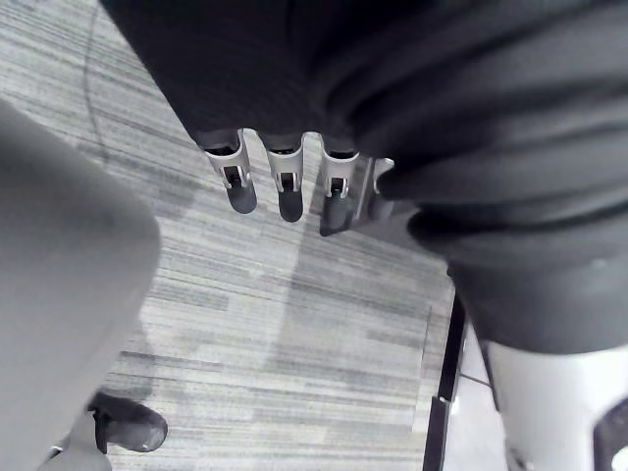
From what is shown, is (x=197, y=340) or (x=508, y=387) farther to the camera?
(x=197, y=340)

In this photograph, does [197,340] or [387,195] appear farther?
[197,340]

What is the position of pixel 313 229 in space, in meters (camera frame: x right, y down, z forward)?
(-0.017, -0.037, 0.633)

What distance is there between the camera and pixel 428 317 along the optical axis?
2.497 ft

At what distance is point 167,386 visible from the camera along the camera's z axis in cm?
56.1

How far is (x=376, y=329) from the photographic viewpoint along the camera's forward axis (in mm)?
718

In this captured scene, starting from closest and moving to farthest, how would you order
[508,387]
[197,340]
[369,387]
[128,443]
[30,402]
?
[30,402] < [508,387] < [128,443] < [197,340] < [369,387]

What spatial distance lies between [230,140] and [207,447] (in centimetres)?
67.7

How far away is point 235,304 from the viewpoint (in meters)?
0.605

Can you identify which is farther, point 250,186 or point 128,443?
point 128,443

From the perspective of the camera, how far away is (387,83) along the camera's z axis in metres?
0.057

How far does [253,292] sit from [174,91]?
1.827 feet

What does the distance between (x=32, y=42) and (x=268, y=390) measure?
0.768 metres

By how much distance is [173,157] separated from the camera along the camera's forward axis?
0.556 metres

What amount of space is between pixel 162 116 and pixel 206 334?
422 millimetres

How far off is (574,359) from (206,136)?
0.125 meters

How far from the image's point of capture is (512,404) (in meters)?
0.075

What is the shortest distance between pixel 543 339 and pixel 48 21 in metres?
0.778

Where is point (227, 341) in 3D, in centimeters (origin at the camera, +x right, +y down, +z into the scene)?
(-19.2, 19.4, 60.2)

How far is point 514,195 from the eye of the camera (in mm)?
55

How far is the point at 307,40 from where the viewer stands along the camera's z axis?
61 millimetres

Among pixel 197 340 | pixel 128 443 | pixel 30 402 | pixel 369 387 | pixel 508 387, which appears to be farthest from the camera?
pixel 369 387

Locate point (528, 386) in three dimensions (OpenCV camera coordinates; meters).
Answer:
(0.048, 0.032, 0.068)
